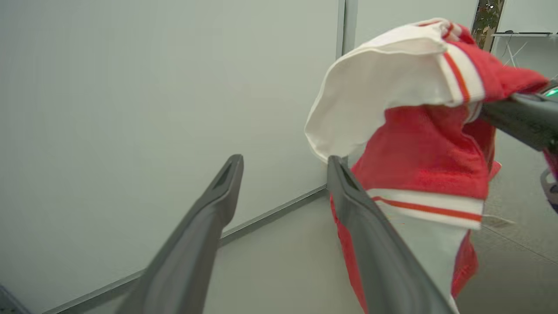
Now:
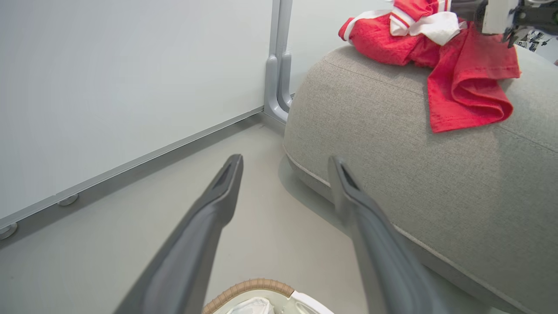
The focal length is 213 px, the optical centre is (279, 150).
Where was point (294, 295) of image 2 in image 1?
out of view
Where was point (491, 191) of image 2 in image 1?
[500, 284]
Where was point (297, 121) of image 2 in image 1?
hidden
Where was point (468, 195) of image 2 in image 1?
[485, 285]
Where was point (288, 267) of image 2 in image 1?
out of view
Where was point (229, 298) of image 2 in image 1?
out of view
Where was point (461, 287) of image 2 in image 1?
out of view
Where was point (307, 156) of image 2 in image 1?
hidden
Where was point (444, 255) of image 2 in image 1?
out of view
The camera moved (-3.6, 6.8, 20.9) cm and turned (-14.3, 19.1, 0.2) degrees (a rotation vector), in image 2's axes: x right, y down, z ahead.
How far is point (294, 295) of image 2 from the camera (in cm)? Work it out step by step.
In image 1: out of view, so can't triangulate
Estimated depth ≈ 23.9 cm
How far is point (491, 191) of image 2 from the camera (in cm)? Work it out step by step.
In image 1: (500, 284)
Lens distortion: too large to triangulate
Estimated depth ≈ 25.6 cm
